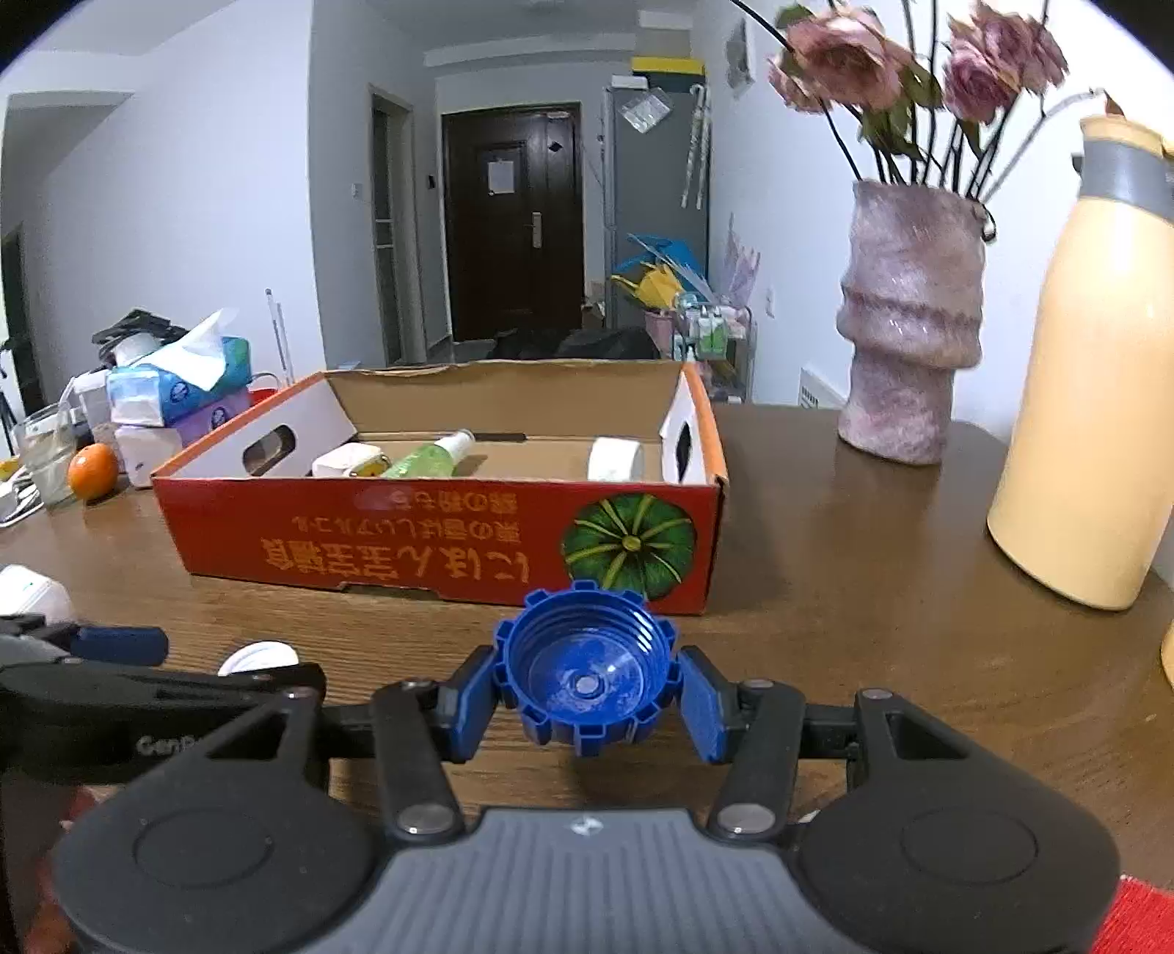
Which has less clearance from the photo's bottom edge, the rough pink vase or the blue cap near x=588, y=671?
The blue cap
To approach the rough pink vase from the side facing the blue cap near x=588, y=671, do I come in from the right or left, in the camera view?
Left
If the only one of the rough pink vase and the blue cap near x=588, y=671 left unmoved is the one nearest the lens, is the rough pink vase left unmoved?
No
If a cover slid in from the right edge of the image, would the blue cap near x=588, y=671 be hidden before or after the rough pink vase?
After
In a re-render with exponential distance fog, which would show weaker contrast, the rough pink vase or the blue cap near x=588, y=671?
The rough pink vase
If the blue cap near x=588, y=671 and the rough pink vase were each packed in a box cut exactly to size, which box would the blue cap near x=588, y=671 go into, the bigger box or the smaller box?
The smaller box
